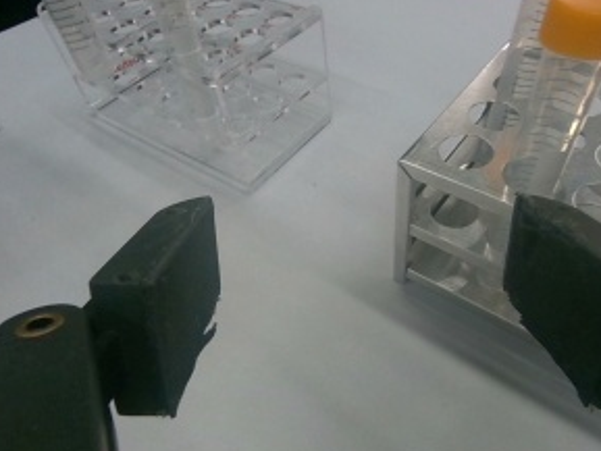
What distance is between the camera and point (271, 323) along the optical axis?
0.668 feet

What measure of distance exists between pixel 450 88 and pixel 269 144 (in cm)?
13.0

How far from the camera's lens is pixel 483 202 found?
14.3 cm

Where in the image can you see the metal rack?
(473,202)

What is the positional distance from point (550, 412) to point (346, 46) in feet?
0.95

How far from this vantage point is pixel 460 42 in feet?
1.12

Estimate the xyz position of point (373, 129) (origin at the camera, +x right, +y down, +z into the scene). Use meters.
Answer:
(0.046, -0.060, 0.284)

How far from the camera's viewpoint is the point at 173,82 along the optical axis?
0.25 metres

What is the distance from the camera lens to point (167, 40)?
0.23 meters

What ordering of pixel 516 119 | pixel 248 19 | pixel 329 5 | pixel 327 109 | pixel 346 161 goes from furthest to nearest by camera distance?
pixel 329 5
pixel 327 109
pixel 346 161
pixel 248 19
pixel 516 119

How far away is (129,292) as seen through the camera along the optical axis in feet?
0.23

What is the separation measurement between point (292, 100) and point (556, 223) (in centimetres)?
19.7

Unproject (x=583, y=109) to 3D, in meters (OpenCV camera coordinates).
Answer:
(0.078, -0.032, 0.119)

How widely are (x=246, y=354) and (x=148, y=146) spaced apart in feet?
0.55

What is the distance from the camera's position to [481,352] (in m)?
0.18

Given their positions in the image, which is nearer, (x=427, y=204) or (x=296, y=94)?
(x=427, y=204)

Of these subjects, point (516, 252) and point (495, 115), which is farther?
point (495, 115)

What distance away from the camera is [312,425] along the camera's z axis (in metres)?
0.17
